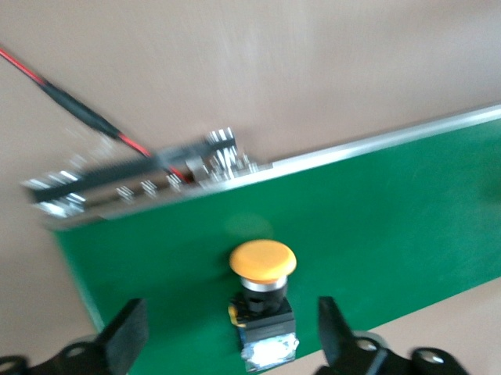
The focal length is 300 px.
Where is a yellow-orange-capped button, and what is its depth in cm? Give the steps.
Pixel: (261, 261)
Opposite edges: (229, 261), (296, 261)
Size in the image = 296 - 229 = 67 px
Actual size ~ 4.2 cm
Depth = focal length * actual size / size in the image = 300 * 4.2 / 67 = 18.8 cm
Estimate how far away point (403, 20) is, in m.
0.26
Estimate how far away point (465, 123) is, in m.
0.22
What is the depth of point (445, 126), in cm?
21.6
